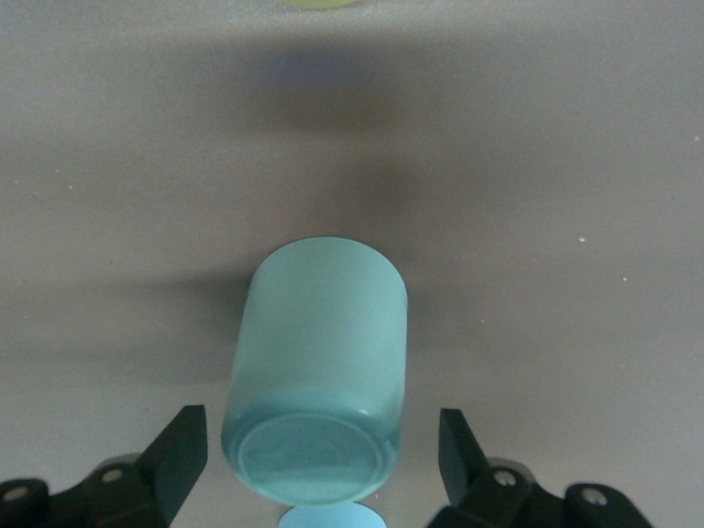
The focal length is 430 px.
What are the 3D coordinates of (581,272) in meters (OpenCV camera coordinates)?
(0.103, 0.003, 0.193)

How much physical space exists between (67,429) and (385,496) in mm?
195

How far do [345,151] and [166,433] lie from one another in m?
0.116

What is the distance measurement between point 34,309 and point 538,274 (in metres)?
0.237

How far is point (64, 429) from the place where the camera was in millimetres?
241

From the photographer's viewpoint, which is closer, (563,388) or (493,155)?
(493,155)

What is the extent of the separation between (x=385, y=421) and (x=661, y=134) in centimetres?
15.1

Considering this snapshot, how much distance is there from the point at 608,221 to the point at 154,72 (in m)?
0.190

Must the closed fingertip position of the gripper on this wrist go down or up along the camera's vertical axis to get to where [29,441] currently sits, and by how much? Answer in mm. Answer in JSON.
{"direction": "down", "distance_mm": 43}

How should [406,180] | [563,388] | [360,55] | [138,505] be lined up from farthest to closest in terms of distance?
1. [563,388]
2. [406,180]
3. [360,55]
4. [138,505]

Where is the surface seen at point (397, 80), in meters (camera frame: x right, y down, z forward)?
(0.016, -0.067, 0.154)

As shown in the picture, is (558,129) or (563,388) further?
(563,388)

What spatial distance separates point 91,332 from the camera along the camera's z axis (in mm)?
208

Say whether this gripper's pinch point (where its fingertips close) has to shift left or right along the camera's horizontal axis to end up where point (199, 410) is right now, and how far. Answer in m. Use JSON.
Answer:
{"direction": "left", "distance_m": 0.043}

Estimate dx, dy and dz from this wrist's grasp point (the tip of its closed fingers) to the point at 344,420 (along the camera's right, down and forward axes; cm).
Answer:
(0.8, -1.6, -4.3)

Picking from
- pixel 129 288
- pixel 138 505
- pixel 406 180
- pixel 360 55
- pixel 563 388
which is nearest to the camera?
pixel 138 505

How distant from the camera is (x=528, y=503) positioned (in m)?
0.101

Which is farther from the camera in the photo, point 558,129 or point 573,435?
point 573,435

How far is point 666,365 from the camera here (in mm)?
220

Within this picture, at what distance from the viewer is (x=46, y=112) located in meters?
0.159

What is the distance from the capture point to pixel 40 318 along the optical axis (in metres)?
0.204

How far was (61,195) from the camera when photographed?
0.174 m

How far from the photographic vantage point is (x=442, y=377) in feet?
0.731

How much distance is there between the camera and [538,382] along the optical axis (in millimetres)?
225

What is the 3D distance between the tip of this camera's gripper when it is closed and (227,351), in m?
0.076

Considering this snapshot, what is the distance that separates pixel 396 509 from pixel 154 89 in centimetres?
27.7

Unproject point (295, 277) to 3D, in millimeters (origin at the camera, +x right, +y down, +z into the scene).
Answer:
(-23, 5, 166)
